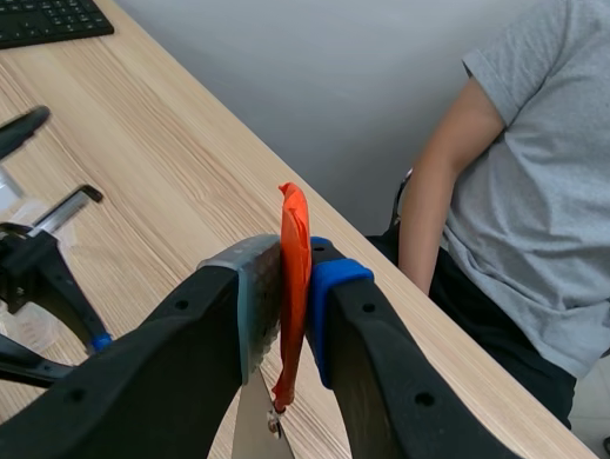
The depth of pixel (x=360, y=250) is 56.0 centimeters.
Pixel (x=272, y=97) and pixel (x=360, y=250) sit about 51.5 centimeters from each other.
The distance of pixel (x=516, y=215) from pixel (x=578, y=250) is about 10.5 centimeters.
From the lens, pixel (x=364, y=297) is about 9.3 centimeters away.
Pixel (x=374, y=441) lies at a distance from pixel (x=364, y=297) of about 3.0 centimeters.
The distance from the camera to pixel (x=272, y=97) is 95.9 centimeters.
